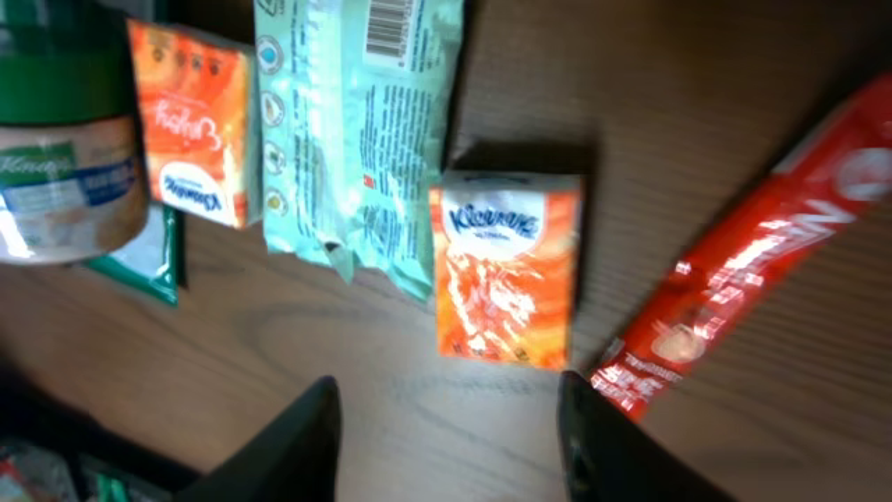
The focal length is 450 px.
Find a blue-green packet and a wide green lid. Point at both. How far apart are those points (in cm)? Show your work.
Blue-green packet: at (357, 56), depth ≈ 15.2 cm
Wide green lid: at (66, 84), depth ≈ 16.3 cm
Difference across the image ≈ 10.9 cm
Depth difference = 16.3 - 15.2 = 1.1 cm
Straight-line distance = √(difference across the image² + depth difference²) = √(10.9² + 1.1²) = 11.0 cm
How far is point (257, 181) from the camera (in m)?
0.189
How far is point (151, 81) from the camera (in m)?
0.175
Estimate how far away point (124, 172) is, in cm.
19.2
